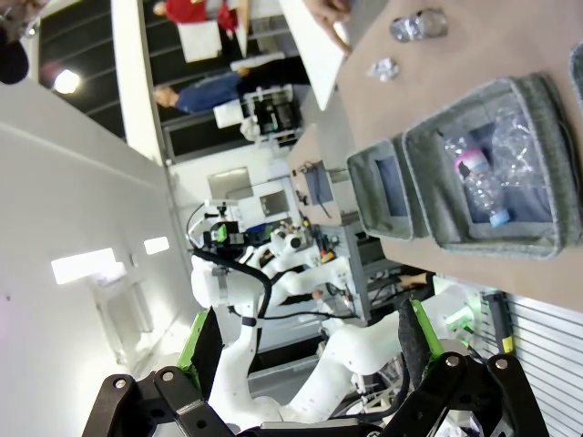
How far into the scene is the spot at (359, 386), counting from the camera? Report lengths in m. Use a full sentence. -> The estimated depth of the spot at (359, 386) from the camera is 2.254 meters.
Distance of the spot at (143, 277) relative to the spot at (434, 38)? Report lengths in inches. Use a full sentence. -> The direct distance between the spot at (434, 38) and the spot at (143, 277) works out to 148.4 inches.
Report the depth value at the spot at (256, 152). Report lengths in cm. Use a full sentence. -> The camera sees the spot at (256, 152) at a depth of 611.2 centimeters.
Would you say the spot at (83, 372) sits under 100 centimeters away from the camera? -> No
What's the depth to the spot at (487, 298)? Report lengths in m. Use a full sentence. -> The spot at (487, 298) has a depth from the camera of 0.691 meters.
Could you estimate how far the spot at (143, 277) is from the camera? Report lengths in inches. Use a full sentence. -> The spot at (143, 277) appears at a camera distance of 141.1 inches.
